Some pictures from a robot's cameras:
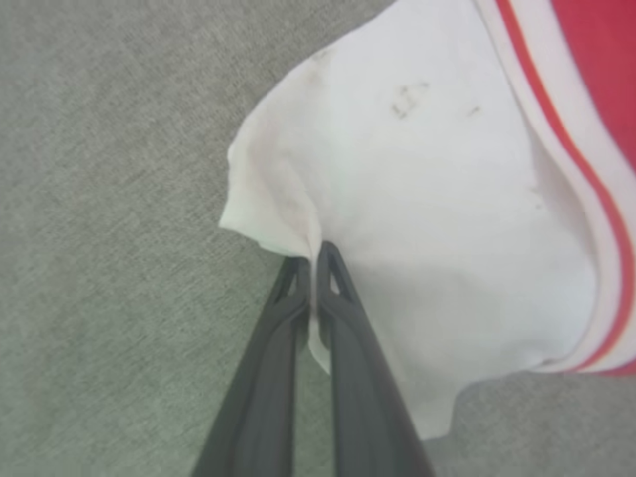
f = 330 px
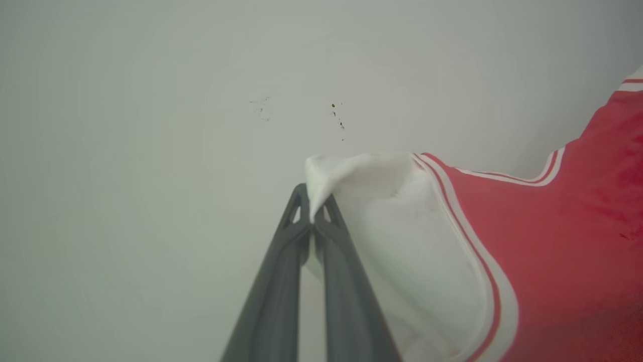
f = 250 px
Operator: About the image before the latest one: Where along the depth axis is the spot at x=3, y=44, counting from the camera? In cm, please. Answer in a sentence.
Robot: The depth at the spot at x=3, y=44 is 12.2 centimeters.
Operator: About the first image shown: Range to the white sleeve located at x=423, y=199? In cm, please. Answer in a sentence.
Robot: In camera coordinates, the white sleeve located at x=423, y=199 has a depth of 10.4 centimeters.
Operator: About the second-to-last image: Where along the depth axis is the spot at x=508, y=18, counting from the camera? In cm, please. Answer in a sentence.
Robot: From the lens, the spot at x=508, y=18 is about 10.5 centimeters away.
